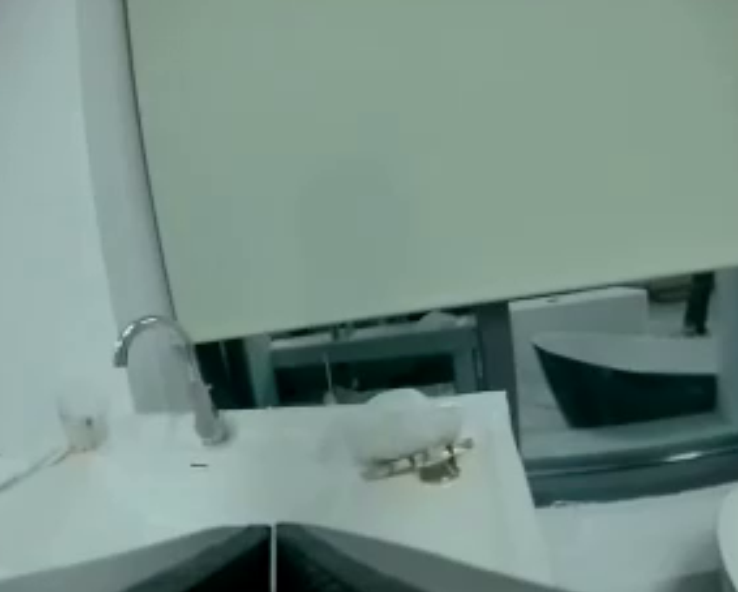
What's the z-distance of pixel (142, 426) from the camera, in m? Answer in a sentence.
From the viewpoint of this photo, pixel (142, 426) is 0.739 metres away.
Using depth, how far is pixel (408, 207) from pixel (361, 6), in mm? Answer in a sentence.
The 3D distance between pixel (408, 207) and pixel (361, 6) comes to 448 millimetres.
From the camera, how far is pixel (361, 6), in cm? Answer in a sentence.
The distance between the lens and pixel (361, 6) is 75.0 centimetres.
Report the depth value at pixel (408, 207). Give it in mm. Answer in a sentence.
Pixel (408, 207) lies at roughly 778 millimetres from the camera.
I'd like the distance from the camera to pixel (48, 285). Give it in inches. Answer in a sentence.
Relative to the camera, pixel (48, 285) sits at a depth of 31.7 inches.
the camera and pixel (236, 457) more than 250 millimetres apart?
Yes.
